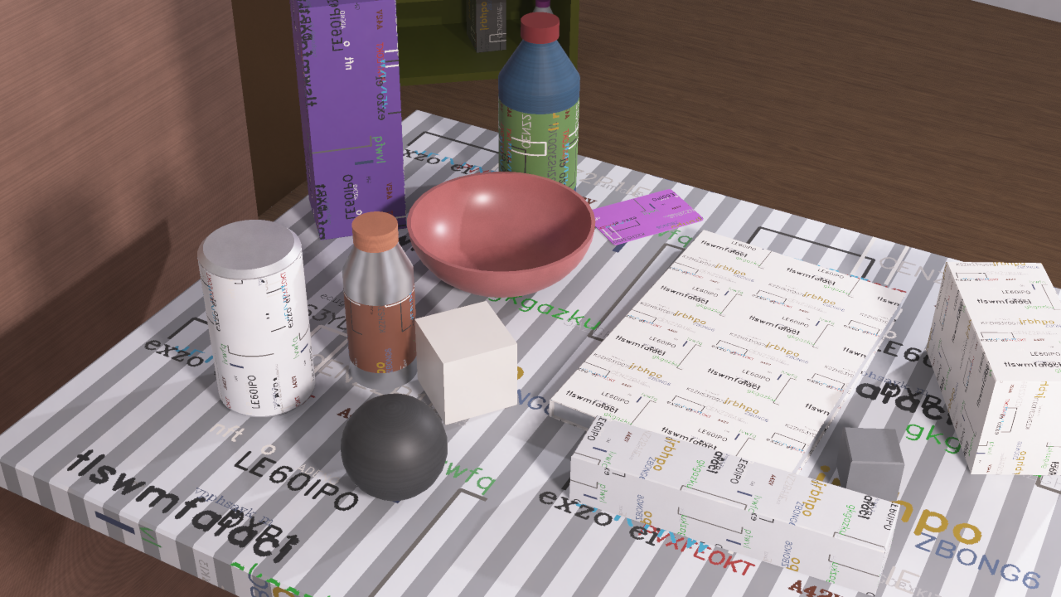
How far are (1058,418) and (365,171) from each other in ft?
1.769

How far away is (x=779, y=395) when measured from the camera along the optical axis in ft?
3.089

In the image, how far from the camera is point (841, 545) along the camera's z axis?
0.806 m

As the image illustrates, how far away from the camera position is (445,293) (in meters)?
1.060

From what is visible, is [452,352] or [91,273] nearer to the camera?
[452,352]

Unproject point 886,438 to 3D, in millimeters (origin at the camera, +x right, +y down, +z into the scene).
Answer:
(226, 89, 881)

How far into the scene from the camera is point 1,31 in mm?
1109

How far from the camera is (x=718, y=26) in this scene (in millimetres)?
3048

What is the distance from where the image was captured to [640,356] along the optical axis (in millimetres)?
975

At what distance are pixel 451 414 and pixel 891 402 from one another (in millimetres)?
304

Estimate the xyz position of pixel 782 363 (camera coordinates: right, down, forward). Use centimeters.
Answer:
(17.6, 4.5, 97.0)

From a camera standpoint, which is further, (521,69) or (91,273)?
(91,273)

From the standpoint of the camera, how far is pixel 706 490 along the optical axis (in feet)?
2.738

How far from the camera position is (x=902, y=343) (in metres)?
1.015

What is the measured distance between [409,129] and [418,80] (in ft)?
5.150

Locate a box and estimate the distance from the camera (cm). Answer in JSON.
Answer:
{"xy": [1000, 365], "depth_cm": 87.0}

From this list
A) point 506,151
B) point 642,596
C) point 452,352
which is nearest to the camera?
point 642,596

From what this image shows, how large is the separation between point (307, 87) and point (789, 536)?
1.598ft
